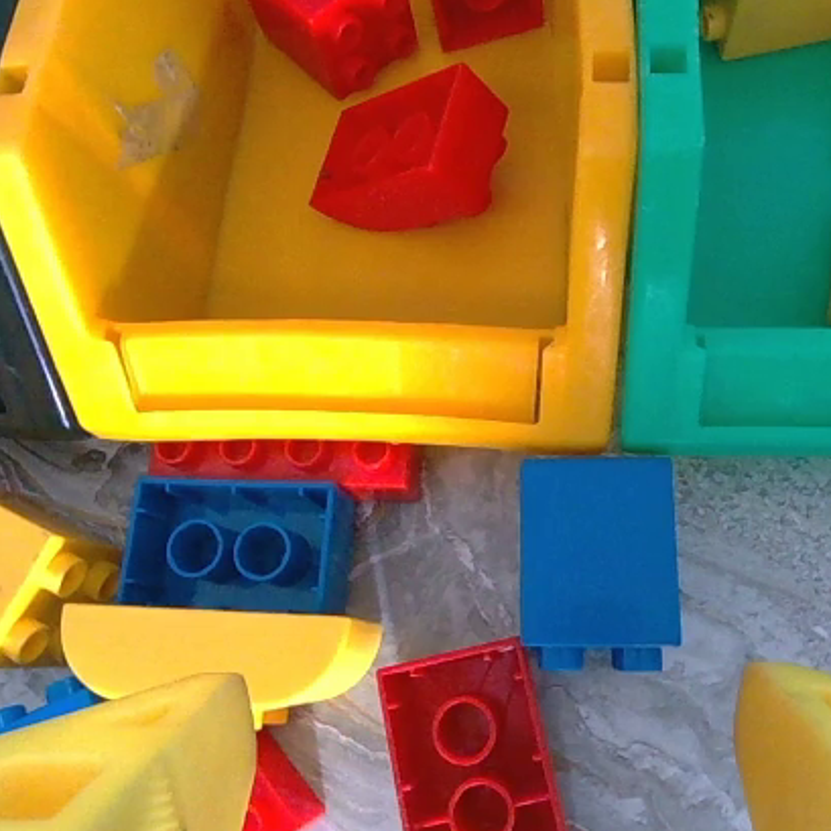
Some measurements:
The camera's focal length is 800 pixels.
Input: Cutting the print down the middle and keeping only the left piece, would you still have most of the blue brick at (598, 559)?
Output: No.
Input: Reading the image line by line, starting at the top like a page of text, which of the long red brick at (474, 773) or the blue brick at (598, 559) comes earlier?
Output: The blue brick.
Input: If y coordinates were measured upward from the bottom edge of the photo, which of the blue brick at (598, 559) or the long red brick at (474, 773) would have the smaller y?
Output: The long red brick.
